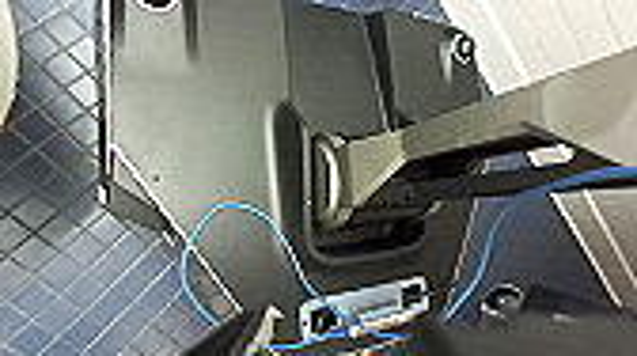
Query: Tell me which of point <172, 35> and point <47, 62> is more distant from the lens.
Result: Point <47, 62> is farther.
Query: From where this photo was taken, how far away is point <111, 263>? Roughly is fine.
Result: It's roughly 64 centimetres from the lens.
Query: Check whether the distance from the camera to point <47, 320> exceeds 80 centimetres. Reply YES or NO.
Result: NO
Query: What's the camera depth reading for point <77, 213>? Roughly is fine.
Result: The camera is 62 centimetres from point <77, 213>.
